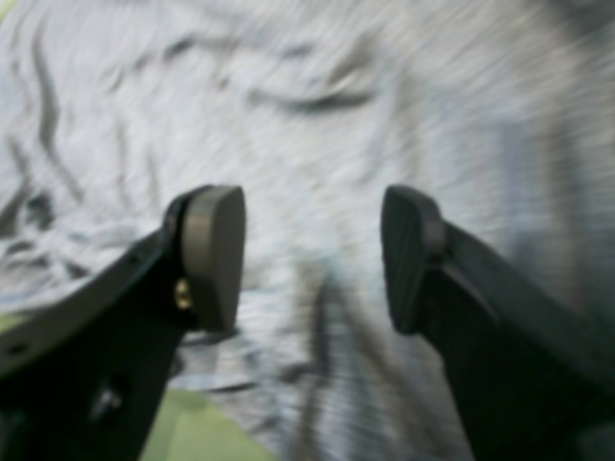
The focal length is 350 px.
sensor-to-spot at pixel 220,175 distance (metres): 0.229
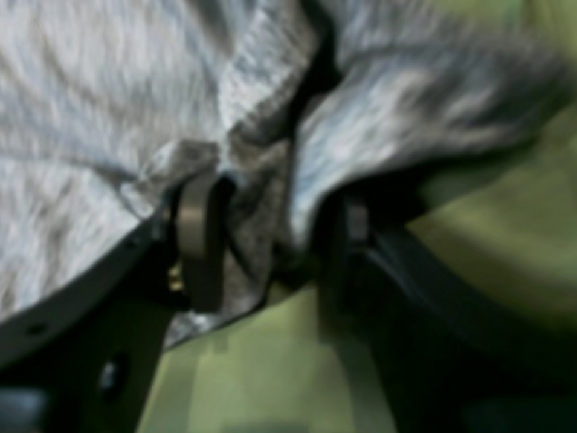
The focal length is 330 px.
sensor-to-spot at pixel 312,390 distance (metres): 0.115
